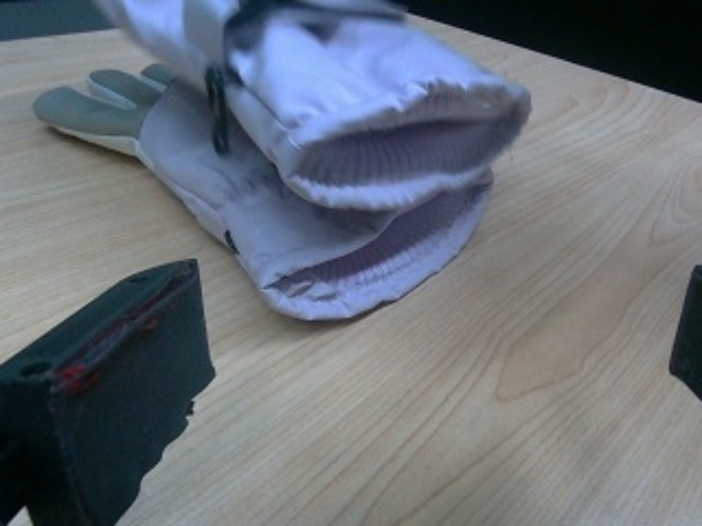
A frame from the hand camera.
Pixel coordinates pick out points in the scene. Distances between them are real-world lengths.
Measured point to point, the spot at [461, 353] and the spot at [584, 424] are 44 mm apart.
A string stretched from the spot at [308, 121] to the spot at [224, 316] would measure 75 mm.
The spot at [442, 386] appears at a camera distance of 152 mm.
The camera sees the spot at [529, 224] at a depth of 226 mm.
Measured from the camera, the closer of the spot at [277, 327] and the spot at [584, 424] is the spot at [584, 424].
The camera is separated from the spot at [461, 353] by 163 mm.
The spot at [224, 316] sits 175 mm from the camera.
